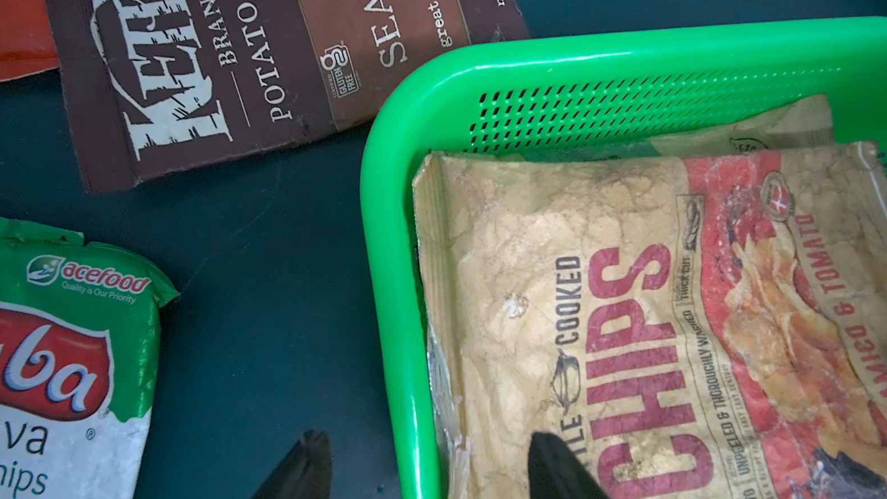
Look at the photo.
Pushing the green-and-white bag at (12, 382) rightward: does that bring it nearer the image centre? -> Yes
Assuming grippers parked at each side edge of the image and the closer one picks things up, will the right gripper pick up the paler bag at (745, 126)? -> Yes
